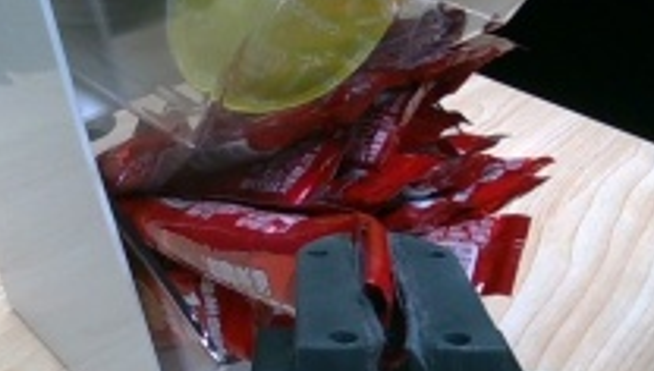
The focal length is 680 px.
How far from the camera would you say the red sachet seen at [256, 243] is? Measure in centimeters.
approx. 13.9cm
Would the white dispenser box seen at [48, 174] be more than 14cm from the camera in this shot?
yes
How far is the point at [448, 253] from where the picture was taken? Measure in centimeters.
approx. 11.2cm
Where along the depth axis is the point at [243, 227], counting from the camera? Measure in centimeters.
approx. 15.0cm
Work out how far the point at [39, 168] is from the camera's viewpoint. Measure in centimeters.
approx. 18.7cm
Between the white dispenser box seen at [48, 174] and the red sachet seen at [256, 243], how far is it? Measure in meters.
approx. 0.078m
